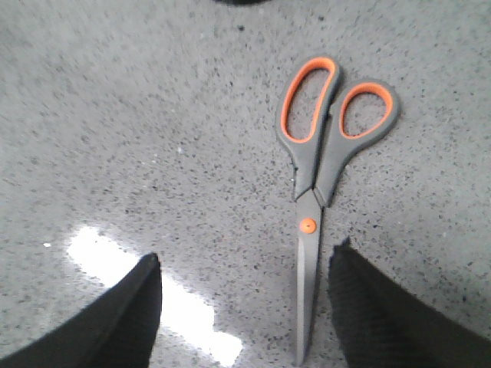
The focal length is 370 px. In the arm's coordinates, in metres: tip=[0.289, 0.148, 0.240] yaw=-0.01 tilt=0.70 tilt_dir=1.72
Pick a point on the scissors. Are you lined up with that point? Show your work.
Scissors: pixel (321, 155)
Spot straight below the gripper: (277, 291)
Gap right in the picture ≈ 0.034 m
Gap up in the picture ≈ 0.084 m
Picture right, in the arm's axes = (cos(yaw), sin(yaw)) = (cos(-0.01), sin(-0.01)) = (1.000, -0.010)
Picture up, in the arm's axes = (-sin(yaw), cos(yaw)) = (0.010, 1.000)
Move = gap right × picture right + gap up × picture up = 0.034 × (1.000, -0.010) + 0.084 × (0.010, 1.000) = (0.035, 0.084) m
Goal = tip + move = (0.289, 0.148) + (0.035, 0.084) = (0.324, 0.232) m
Length of the move = √(0.035² + 0.084²) = 0.091 m
Lined up (within 0.02 m)? 0.091 ≥ 0.02, so no
